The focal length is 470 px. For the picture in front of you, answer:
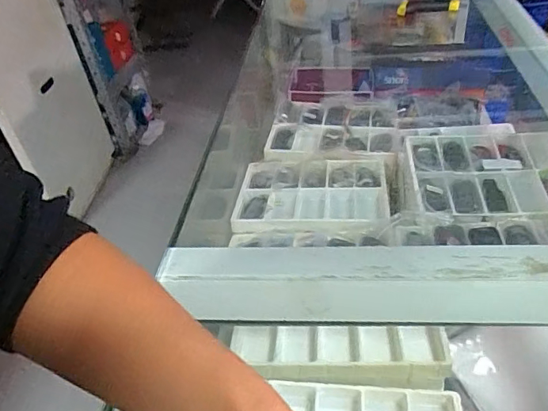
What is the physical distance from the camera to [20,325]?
27.9cm

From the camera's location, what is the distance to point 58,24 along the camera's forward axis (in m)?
1.838

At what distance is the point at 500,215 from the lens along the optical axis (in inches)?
25.51

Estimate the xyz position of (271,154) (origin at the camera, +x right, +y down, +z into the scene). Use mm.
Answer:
(-4, -93, 858)

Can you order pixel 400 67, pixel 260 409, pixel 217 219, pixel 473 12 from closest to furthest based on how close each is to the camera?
pixel 260 409, pixel 217 219, pixel 473 12, pixel 400 67

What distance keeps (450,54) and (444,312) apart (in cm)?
164.4

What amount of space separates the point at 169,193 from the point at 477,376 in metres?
1.797

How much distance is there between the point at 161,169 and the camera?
2.283 m

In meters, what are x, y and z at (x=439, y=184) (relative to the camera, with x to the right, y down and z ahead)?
(0.247, -0.031, 0.686)

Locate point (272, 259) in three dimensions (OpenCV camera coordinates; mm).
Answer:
(-1, 54, 476)

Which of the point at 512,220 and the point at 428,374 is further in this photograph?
the point at 512,220

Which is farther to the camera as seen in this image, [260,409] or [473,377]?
[473,377]

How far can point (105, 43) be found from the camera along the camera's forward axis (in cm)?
226.2

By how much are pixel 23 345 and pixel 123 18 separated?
2.238 metres

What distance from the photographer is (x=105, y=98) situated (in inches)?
83.17

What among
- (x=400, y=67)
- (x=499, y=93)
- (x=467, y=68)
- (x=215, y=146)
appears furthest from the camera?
(x=499, y=93)

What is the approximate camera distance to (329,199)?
773mm

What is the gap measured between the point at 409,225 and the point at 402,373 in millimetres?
233

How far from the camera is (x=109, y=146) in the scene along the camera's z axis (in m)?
2.146

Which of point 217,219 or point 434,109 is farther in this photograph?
point 434,109

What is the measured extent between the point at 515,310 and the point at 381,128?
537 mm

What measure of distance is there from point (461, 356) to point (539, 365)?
0.119 metres

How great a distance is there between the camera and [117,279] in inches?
11.14
